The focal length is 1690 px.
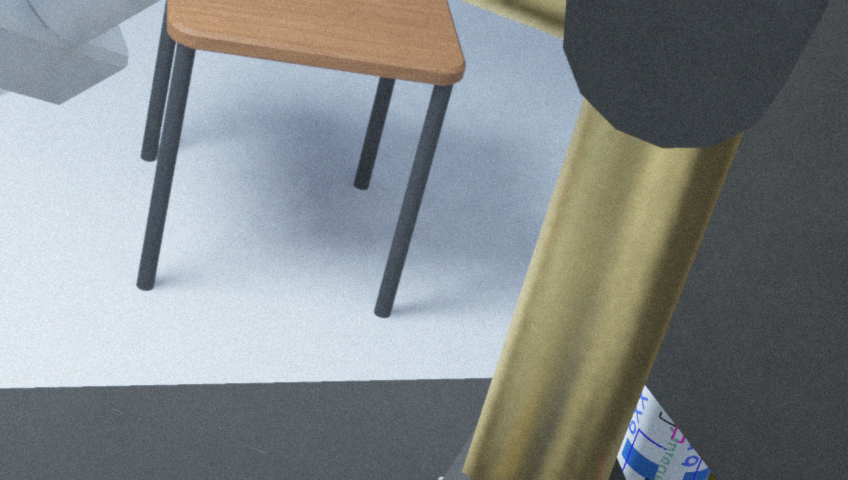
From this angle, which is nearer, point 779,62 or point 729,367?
point 779,62

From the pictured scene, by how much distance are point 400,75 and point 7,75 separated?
62.50 inches

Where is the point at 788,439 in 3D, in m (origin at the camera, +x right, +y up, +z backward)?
(0.187, -0.102, -0.866)

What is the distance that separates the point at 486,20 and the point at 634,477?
2.741 m

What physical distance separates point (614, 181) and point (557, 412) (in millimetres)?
124

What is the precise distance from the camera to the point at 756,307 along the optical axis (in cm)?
88.4

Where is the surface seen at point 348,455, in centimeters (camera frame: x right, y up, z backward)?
(-4.9, -14.0, -110.0)

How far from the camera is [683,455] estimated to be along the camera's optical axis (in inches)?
41.02

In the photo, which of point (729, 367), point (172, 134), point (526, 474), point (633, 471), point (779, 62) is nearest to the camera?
point (779, 62)

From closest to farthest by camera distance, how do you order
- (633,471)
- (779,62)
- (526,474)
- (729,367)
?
(779,62) < (526,474) < (729,367) < (633,471)

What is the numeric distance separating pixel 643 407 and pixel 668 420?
0.021m

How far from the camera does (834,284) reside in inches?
32.64

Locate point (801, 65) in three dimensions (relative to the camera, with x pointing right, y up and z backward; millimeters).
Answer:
(188, 87, -843)

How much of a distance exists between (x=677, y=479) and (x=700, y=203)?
367 mm

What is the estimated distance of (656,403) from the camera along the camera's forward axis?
1.035 meters

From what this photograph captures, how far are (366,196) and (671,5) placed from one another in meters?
2.351

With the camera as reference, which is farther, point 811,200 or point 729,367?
point 729,367

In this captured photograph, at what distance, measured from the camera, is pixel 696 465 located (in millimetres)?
1049

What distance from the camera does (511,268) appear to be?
2916 mm

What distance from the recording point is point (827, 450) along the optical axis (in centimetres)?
84.0

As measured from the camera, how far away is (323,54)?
241.8cm

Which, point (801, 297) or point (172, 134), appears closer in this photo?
point (801, 297)

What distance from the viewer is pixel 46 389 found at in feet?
3.561
